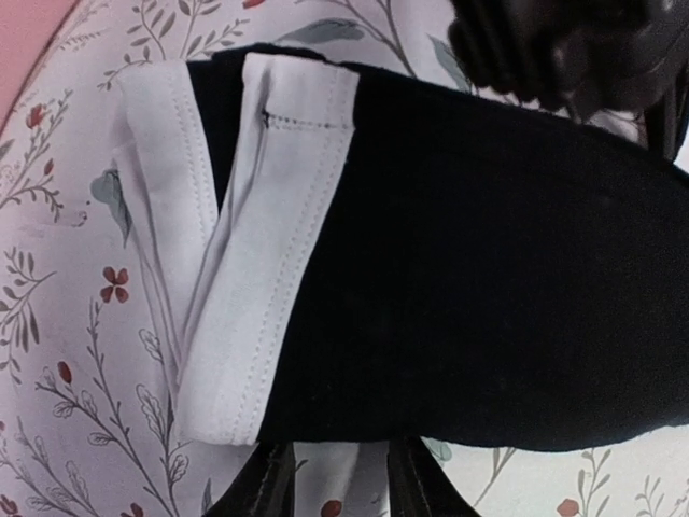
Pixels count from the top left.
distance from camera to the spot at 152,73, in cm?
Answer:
The range from the camera to the spot at 152,73 is 7.9 centimetres.
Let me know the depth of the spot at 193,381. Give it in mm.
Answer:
The z-distance from the camera to the spot at 193,381 is 71 millimetres.
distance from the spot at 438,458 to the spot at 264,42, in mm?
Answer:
The distance of the spot at 438,458 from the spot at 264,42 is about 145 millimetres.
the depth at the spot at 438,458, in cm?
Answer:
The spot at 438,458 lies at roughly 9.5 centimetres from the camera.
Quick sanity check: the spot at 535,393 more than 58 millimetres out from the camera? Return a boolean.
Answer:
True
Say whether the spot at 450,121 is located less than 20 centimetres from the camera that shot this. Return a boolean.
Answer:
True
